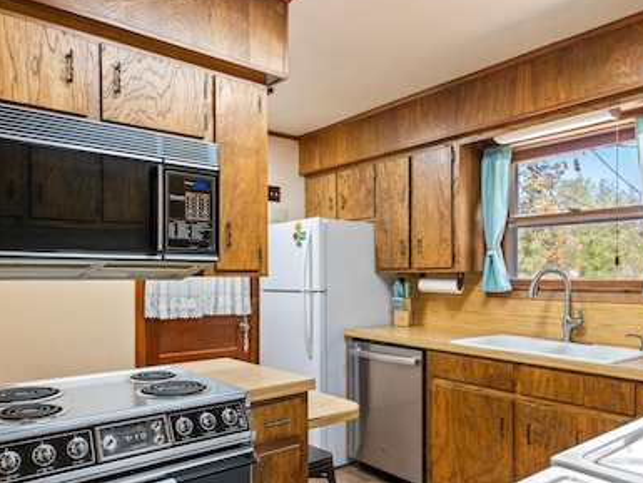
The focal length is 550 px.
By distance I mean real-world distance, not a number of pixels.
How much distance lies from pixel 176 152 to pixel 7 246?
0.68m

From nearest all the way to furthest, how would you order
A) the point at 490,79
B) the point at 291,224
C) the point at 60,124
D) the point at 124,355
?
the point at 60,124 < the point at 124,355 < the point at 490,79 < the point at 291,224

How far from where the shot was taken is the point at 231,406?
6.17 feet

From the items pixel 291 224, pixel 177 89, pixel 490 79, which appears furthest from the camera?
pixel 291 224

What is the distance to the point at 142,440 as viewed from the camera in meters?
1.66

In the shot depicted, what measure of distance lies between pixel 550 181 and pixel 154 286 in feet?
8.31

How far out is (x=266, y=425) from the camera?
2019 mm

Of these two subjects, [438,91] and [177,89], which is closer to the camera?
[177,89]

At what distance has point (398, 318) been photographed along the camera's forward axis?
156 inches

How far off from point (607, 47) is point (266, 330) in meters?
2.69

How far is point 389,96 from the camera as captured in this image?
147 inches

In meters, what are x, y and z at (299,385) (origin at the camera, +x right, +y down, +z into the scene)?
(-0.09, 0.57, 2.11)

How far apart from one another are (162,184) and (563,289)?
2395mm

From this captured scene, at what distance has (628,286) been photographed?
9.65ft

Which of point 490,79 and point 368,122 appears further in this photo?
point 368,122

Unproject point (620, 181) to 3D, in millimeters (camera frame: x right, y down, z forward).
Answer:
(1655, -327, 3063)

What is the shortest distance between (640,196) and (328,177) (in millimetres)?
2290

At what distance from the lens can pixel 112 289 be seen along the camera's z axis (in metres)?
2.65

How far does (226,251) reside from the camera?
7.77ft

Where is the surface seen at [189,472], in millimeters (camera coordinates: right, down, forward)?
(-428, 749, 1719)

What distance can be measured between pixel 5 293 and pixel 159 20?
1331mm

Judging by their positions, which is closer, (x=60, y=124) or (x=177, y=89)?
(x=60, y=124)

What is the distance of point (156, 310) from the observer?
3363 mm
